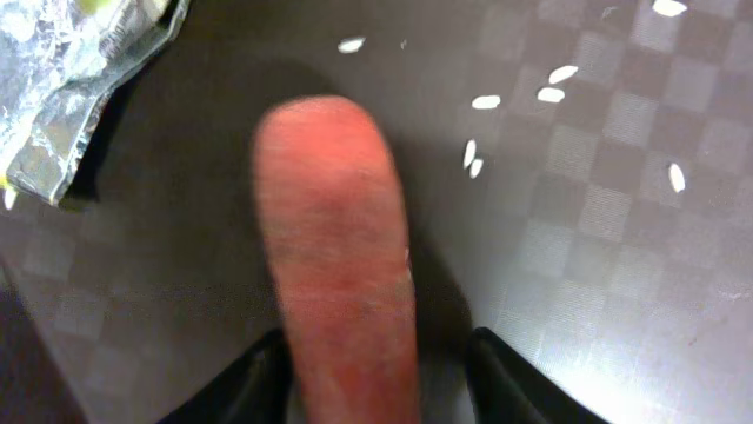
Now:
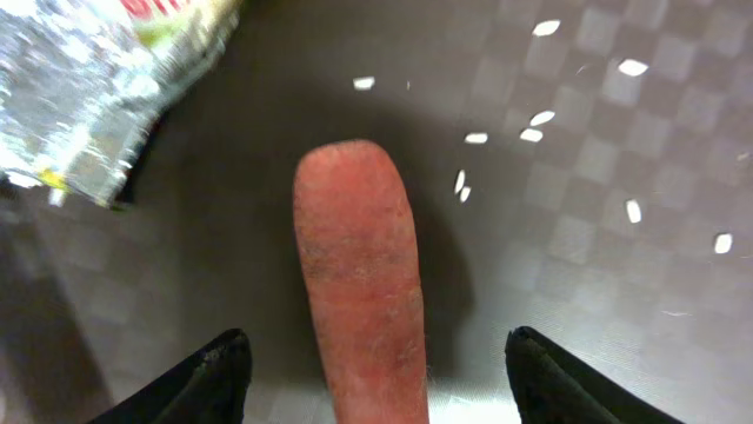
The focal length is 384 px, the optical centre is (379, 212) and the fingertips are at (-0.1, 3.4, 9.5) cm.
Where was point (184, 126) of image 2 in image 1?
[146, 110]
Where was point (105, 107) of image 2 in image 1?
[52, 92]
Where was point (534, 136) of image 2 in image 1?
[554, 95]
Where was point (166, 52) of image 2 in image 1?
[111, 19]
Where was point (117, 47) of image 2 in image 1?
[62, 22]
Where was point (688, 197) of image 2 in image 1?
[743, 158]
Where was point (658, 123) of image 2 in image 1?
[703, 70]
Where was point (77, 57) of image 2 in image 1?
[18, 36]
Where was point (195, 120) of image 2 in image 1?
[157, 100]
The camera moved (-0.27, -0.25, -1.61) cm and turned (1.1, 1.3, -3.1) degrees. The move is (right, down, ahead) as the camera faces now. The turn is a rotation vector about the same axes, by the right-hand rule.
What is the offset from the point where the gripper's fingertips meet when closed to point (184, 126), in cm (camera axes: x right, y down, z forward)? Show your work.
In image 1: (146, 110)
Lens distortion: small
Without the rotation = (146, 110) rotated by (-1.1, -1.3, 3.1) degrees = (141, 104)
Disparity in x = 141 - 184 = -43 px
Pixels from centre = 141 - 379 = -238 px
Depth = (focal length × move right - pixels from centre × move ahead) / disparity = (384 × (-0.27) - (-238) × (-1.61)) / (-43) = (-103.68 - 383.18) / (-43) = -486.86 / (-43) = 11.3 cm
Right of the camera = (x - centre x) × depth / focal length = (184 - 379) × 11.3 / 384 = -5.7 cm
Down from the camera = (y - centre y) × depth / focal length = (126 - 212) × 11.3 / 384 = -2.5 cm
Offset = (right, down, depth) - fingertips = (-5.7, -2.5, 11.3) - (-0.1, 3.4, 9.5) = (-5.6, -5.9, 1.8) cm
Between the fingers? no
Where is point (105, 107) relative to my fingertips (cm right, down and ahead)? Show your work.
In image 1: (52, 92)
Lens distortion: small
Without the rotation = (52, 92) rotated by (-1.1, -1.3, 3.1) degrees = (46, 80)
Disparity in x = 46 - 105 = -59 px
Pixels from centre = 46 - 379 = -333 px
Depth = (focal length × move right - pixels from centre × move ahead) / disparity = (384 × (-0.27) - (-333) × (-1.61)) / (-59) = (-103.68 - 536.13) / (-59) = -639.81 / (-59) = 10.8 cm
Right of the camera = (x - centre x) × depth / focal length = (105 - 379) × 10.8 / 384 = -7.7 cm
Down from the camera = (y - centre y) × depth / focal length = (107 - 212) × 10.8 / 384 = -3.0 cm
Offset = (right, down, depth) - fingertips = (-7.7, -3.0, 10.8) - (-0.1, 3.4, 9.5) = (-7.6, -6.4, 1.3) cm
Between the fingers? no
